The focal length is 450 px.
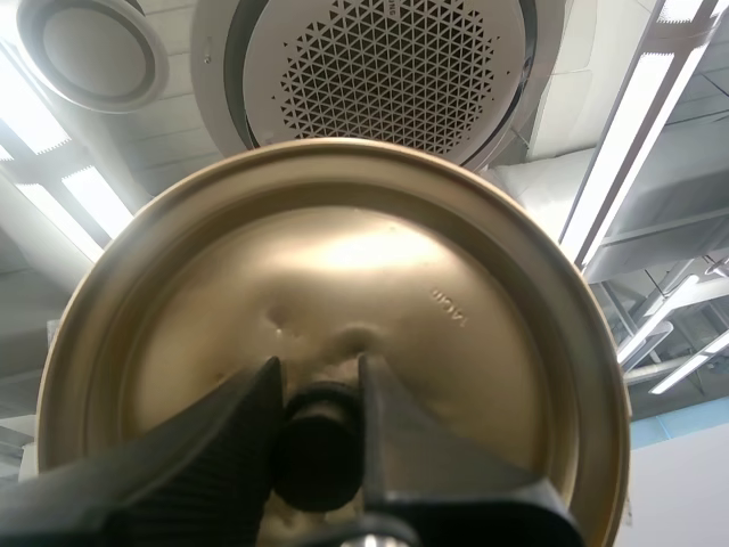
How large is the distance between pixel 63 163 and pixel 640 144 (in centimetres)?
157.8

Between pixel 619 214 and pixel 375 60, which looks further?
pixel 619 214

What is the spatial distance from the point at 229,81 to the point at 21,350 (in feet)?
5.986

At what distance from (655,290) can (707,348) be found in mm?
719

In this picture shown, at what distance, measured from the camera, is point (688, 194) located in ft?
5.566

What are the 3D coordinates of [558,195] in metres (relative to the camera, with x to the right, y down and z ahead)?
(0.735, -0.304, 1.745)

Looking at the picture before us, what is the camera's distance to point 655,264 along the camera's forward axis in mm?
2064

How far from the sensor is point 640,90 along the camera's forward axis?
3.761 feet

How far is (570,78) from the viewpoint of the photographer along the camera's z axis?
4.972ft

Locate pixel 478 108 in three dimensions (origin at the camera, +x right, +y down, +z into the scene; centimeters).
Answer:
(25.5, -39.2, 105.8)

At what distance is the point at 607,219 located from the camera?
151.4 cm

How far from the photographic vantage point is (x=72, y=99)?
987 mm

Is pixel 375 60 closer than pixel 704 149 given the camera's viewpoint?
Yes

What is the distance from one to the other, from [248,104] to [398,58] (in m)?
0.319

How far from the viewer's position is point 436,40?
89.1cm

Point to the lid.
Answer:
(343, 275)

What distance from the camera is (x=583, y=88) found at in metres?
1.563

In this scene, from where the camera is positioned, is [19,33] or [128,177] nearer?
[19,33]
